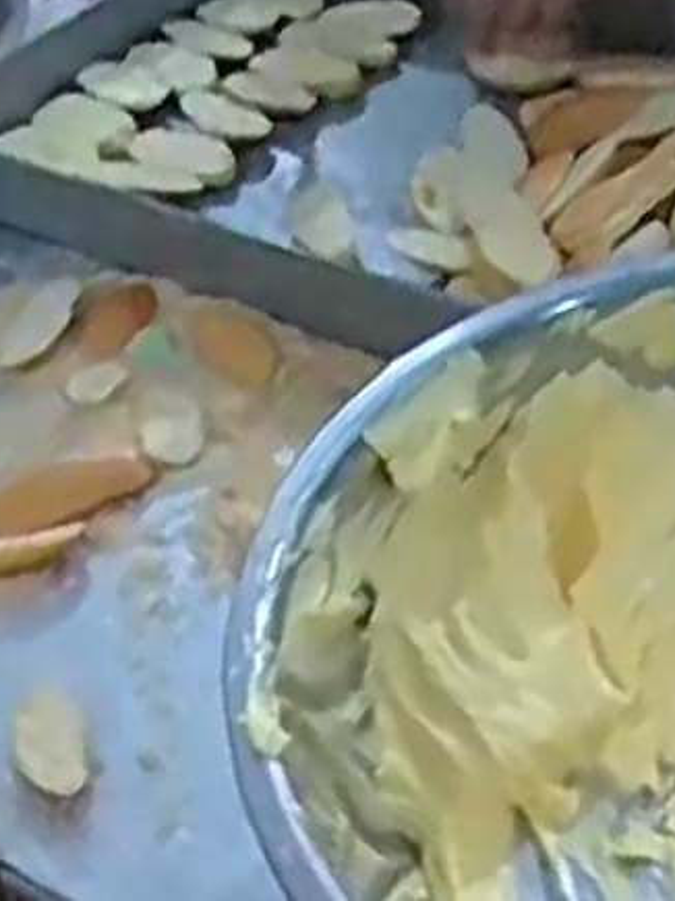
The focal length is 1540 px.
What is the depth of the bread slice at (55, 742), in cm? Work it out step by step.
Endpoints: (51, 688), (51, 794)
True size: about 4.5 cm
Size in pixels = 794 - 688 = 106 px
Distance = focal length * true size / size in pixels = 1540 * 4.5 / 106 = 65.4 cm
